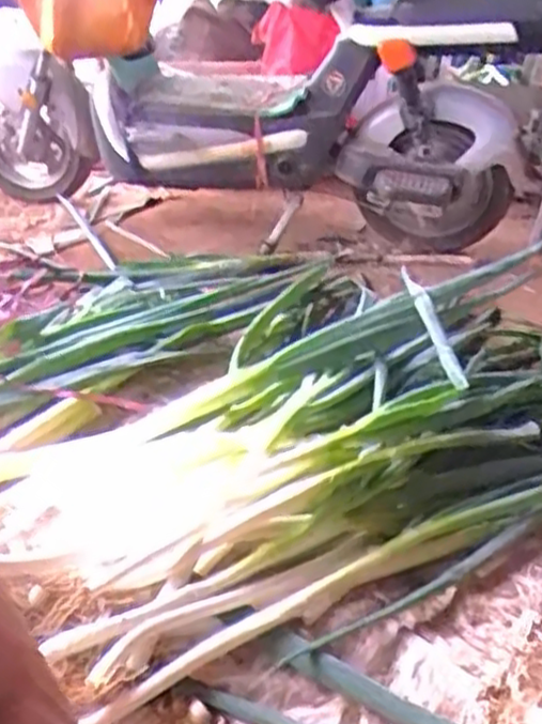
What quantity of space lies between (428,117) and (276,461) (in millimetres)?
1088

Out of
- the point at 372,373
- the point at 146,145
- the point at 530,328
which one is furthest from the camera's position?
the point at 146,145

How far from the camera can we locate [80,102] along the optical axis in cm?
171.5

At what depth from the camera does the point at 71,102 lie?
1729 mm

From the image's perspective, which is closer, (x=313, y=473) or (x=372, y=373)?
(x=313, y=473)

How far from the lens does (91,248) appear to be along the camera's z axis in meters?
1.610

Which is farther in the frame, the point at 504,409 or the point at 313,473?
the point at 504,409

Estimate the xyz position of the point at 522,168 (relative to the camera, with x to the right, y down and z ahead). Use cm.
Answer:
(56.8, -43.8, 175.7)

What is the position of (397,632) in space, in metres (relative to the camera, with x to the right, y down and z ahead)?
(0.118, 0.254, 0.748)

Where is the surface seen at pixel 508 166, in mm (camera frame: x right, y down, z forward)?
(528, -436, 1730)

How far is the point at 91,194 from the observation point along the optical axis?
6.493ft

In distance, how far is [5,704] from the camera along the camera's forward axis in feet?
1.065

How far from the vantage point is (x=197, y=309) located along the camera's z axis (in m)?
1.322

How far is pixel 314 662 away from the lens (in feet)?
2.297

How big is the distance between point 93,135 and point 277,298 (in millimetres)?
699

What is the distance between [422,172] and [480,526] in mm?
1013

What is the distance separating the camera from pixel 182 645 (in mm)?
713

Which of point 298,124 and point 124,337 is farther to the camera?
point 298,124

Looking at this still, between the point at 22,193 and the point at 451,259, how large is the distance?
3.434ft

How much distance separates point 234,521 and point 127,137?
3.722 ft

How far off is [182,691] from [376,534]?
26.5 cm

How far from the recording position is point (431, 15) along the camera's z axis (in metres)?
1.524

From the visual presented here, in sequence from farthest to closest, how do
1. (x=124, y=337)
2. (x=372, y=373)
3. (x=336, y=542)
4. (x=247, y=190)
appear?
(x=247, y=190), (x=124, y=337), (x=372, y=373), (x=336, y=542)
